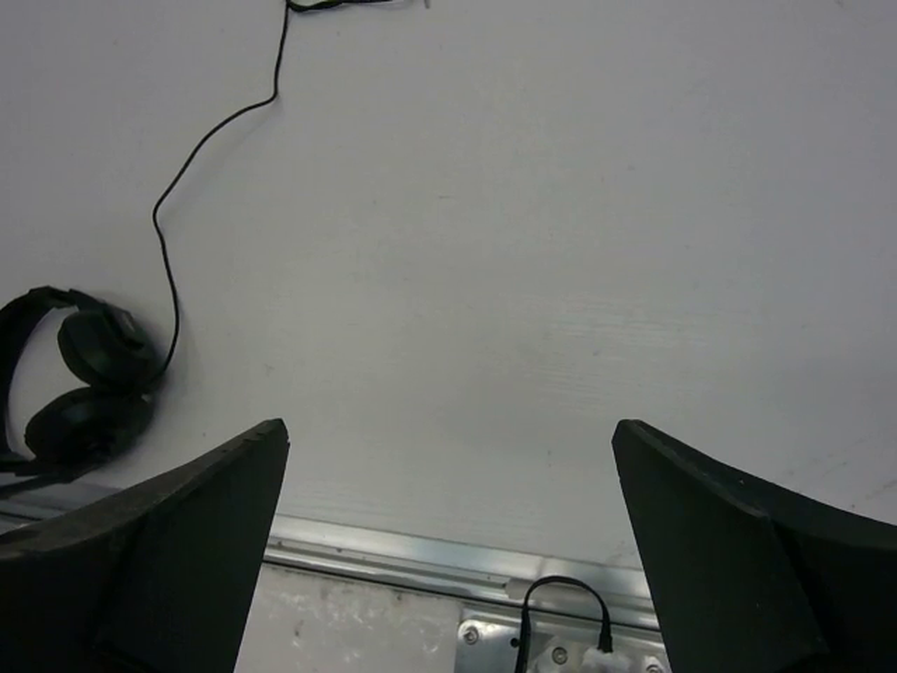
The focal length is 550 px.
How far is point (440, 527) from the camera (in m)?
0.410
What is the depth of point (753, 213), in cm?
40.2
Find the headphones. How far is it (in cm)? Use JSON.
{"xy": [91, 421], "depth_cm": 43.1}
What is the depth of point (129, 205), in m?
0.536
